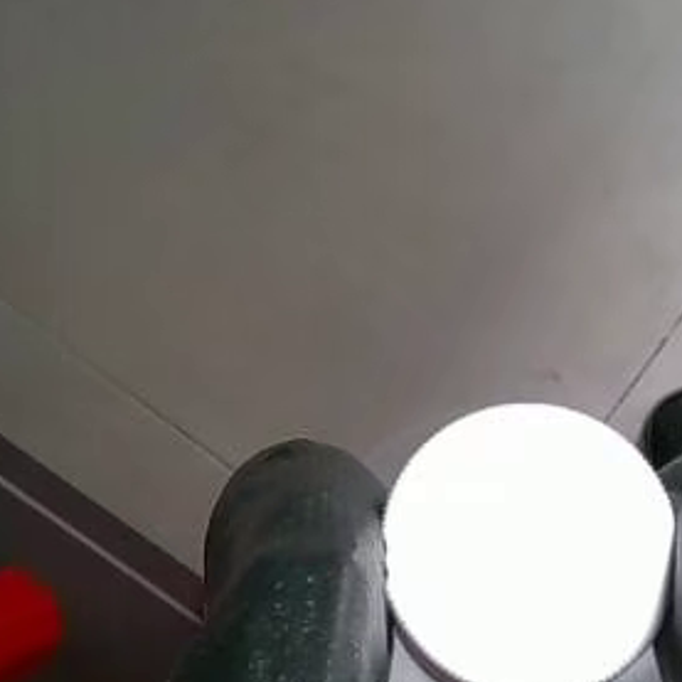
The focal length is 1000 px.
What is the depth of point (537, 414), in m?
0.10
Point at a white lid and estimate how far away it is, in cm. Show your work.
Position in the image: (530, 523)
Endpoints: (388, 541), (668, 561)
Span in the image = √((668 − 388)² + (561 − 541)²) = 281 px
Real span ≈ 2.5 cm
Distance = focal length × real span ÷ span in the image = 1000 × 2.5 ÷ 281 = 8.9 cm
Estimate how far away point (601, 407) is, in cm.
62.7
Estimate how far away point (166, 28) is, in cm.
64.2
